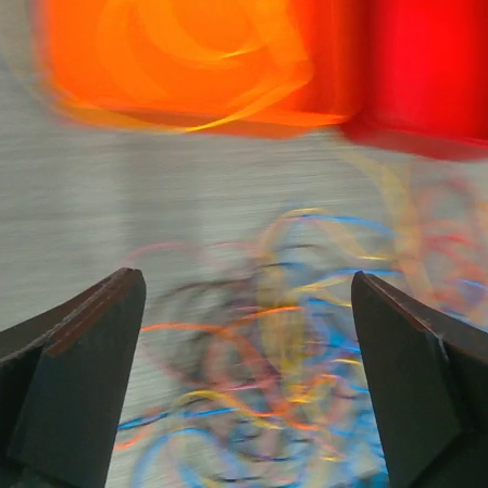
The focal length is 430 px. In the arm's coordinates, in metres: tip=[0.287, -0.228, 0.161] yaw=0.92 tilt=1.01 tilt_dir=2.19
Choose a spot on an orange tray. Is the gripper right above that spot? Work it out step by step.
Orange tray: at (179, 48)
Where the gripper would land: (153, 271)
Gap right in the picture ≈ 0.014 m
Gap up in the picture ≈ 0.152 m
Picture right, in the arm's axes = (cos(yaw), sin(yaw)) = (cos(0.92), sin(0.92)) = (0.606, 0.796)
Picture up, in the arm's axes = (-sin(yaw), cos(yaw)) = (-0.796, 0.606)
Move = gap right · picture right + gap up · picture up = 0.014 · (0.606, 0.796) + 0.152 · (-0.796, 0.606) = (-0.113, 0.103) m
Goal = tip + move = (0.287, -0.228) + (-0.113, 0.103) = (0.174, -0.125) m
Length of the move = √((-0.113)² + 0.103²) = 0.153 m
Lined up (within 0.02 m)? 0.153 ≥ 0.02, so no
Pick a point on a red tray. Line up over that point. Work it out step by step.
Red tray: at (447, 74)
Where the gripper would land: (153, 271)
Gap right in the picture ≈ 0.274 m
Gap up in the picture ≈ 0.183 m
Picture right, in the arm's axes = (cos(yaw), sin(yaw)) = (cos(0.92), sin(0.92)) = (0.606, 0.796)
Picture up, in the arm's axes = (-sin(yaw), cos(yaw)) = (-0.796, 0.606)
Move = gap right · picture right + gap up · picture up = 0.274 · (0.606, 0.796) + 0.183 · (-0.796, 0.606) = (0.020, 0.329) m
Goal = tip + move = (0.287, -0.228) + (0.020, 0.329) = (0.307, 0.101) m
Length of the move = √(0.020² + 0.329²) = 0.330 m
Lined up before the move (within 0.02 m)? 0.330 ≥ 0.02, so no
